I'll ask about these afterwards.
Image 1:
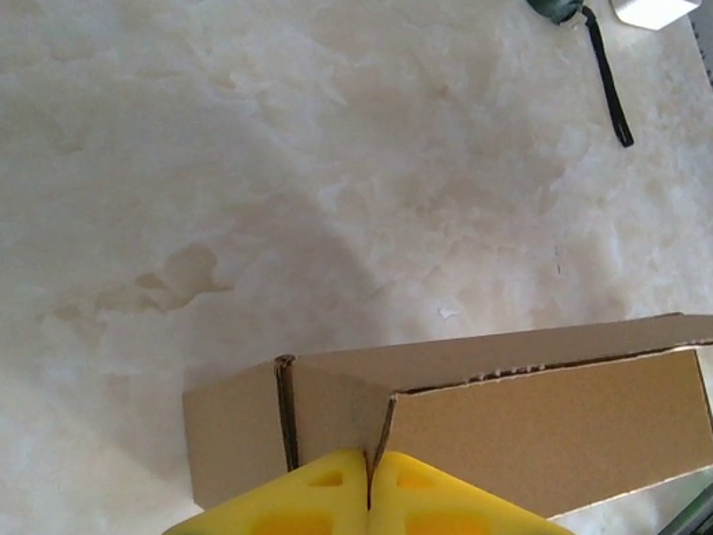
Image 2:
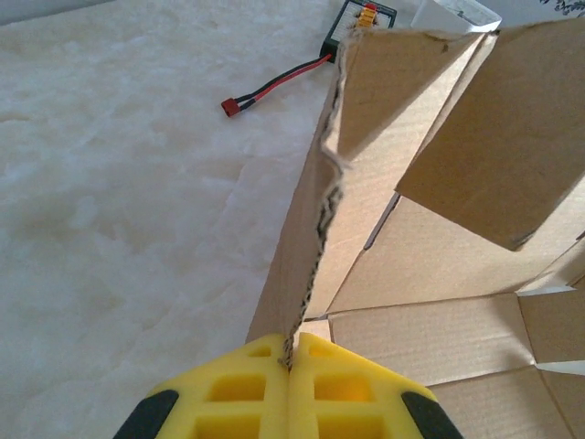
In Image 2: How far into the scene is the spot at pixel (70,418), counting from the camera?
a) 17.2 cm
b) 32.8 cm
a) 17.2 cm
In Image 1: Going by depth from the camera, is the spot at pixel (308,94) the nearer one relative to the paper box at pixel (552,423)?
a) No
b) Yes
a) No
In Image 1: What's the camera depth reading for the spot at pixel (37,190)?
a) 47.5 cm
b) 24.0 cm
b) 24.0 cm
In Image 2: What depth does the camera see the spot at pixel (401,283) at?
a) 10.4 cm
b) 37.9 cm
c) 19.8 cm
c) 19.8 cm
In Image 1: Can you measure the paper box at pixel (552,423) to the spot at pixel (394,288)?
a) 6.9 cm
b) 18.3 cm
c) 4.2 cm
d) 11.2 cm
b) 18.3 cm
